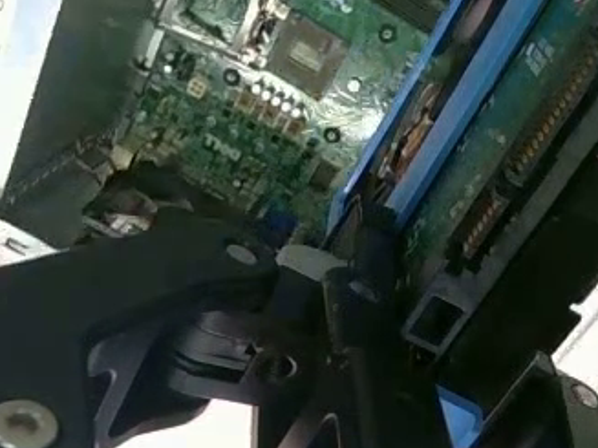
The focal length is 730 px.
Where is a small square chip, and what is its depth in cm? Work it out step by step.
Position in the image: (308, 53)
Opposite edges: (277, 39), (337, 74)
Apparent span = sqrt((337 - 277)**2 + (74 - 39)**2) = 69 px
Physical span ~ 4.3 cm
Depth = focal length * physical span / apparent span = 730 * 4.3 / 69 = 45.5 cm
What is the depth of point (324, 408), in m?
0.10
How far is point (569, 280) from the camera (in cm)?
12.4
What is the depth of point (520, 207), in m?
0.12
